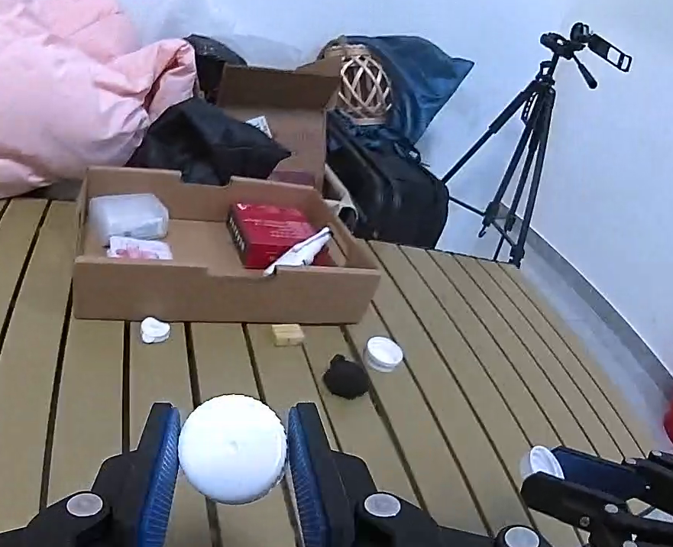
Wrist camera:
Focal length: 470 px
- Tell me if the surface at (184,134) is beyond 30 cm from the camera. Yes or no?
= Yes.
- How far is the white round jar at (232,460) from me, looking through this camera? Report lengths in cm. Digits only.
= 10.4
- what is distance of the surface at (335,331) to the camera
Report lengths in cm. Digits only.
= 50.9
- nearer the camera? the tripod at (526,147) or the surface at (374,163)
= surface at (374,163)
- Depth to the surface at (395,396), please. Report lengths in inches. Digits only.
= 17.9
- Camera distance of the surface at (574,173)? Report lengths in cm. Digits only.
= 224.4
